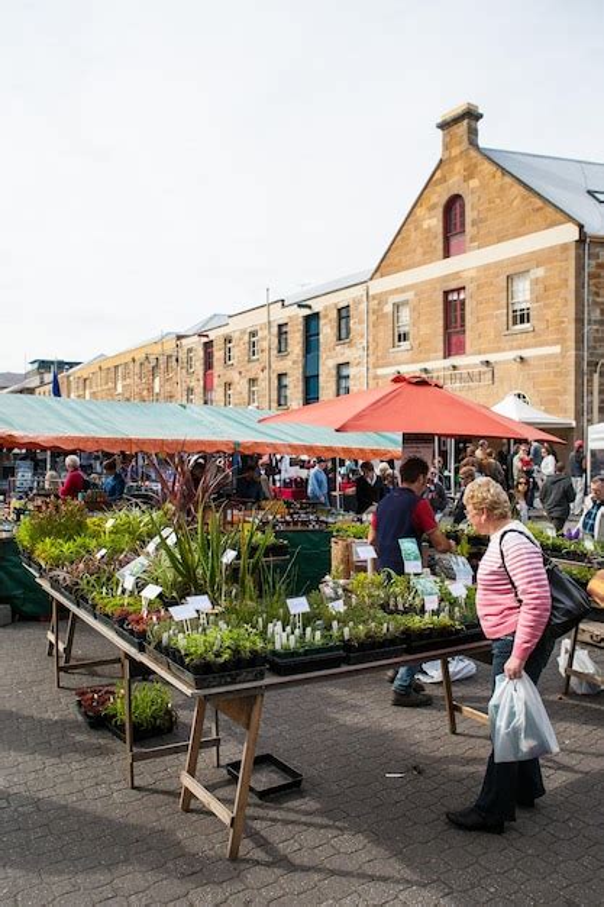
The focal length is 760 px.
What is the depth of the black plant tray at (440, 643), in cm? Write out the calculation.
Endpoints: (406, 648), (466, 636)
Real span ≈ 34.0 cm
Apparent span = √((466 - 406)² + (648 - 636)²) = 61 px
Distance = focal length · real span / apparent span = 760 · 34.0 / 61 = 423.6 cm
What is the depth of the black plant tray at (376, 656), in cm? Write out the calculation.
Endpoints: (347, 659), (404, 651)
Real span ≈ 30.2 cm
Apparent span = √((404 - 347)² + (659 - 651)²) = 58 px
Distance = focal length · real span / apparent span = 760 · 30.2 / 58 = 395.7 cm
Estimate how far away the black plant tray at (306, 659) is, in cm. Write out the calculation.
Endpoints: (267, 664), (346, 657)
Real span ≈ 38.5 cm
Apparent span = √((346 - 267)² + (664 - 657)²) = 79 px
Distance = focal length · real span / apparent span = 760 · 38.5 / 79 = 370.4 cm
